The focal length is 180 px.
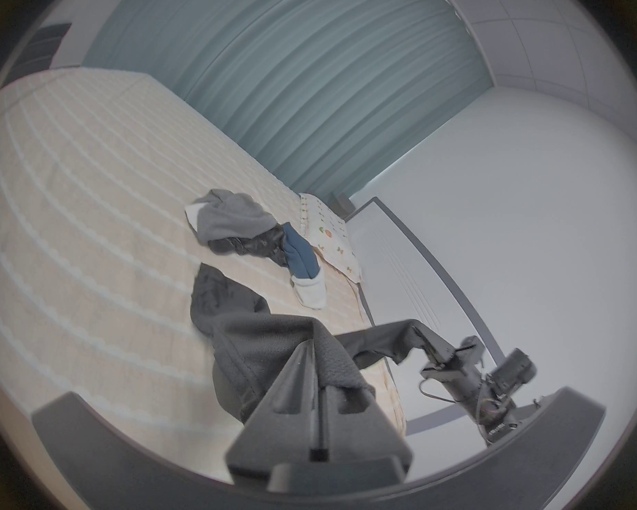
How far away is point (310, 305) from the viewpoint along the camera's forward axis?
562mm

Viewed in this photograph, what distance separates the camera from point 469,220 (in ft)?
2.46

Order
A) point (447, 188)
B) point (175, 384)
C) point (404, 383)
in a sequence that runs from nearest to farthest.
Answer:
1. point (175, 384)
2. point (404, 383)
3. point (447, 188)

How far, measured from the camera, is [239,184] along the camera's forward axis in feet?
2.31

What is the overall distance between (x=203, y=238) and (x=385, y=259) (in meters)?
0.92

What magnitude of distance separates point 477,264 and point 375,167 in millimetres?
1299

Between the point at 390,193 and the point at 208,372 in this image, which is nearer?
the point at 208,372

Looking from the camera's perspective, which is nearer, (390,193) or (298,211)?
(298,211)

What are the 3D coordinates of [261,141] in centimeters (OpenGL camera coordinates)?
(-46.5, 92.5, -126.3)

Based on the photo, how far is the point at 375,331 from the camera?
0.775ft

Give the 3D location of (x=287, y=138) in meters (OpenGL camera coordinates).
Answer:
(-0.252, 0.948, -1.288)

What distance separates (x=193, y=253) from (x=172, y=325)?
0.563 ft

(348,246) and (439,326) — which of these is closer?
(439,326)

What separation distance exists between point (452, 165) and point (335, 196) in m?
1.07

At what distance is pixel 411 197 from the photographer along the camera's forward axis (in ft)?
3.75

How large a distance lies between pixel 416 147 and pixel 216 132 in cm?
167.6

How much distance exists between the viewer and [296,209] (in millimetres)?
1089

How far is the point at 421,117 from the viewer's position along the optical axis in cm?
125.3

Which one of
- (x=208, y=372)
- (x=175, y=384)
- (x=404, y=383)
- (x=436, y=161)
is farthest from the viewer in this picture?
(x=436, y=161)

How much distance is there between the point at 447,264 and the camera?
2.414 ft

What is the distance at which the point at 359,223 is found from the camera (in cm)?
136.5

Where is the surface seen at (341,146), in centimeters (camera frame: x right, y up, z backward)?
(20.1, 94.6, -141.0)

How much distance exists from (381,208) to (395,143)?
0.74m
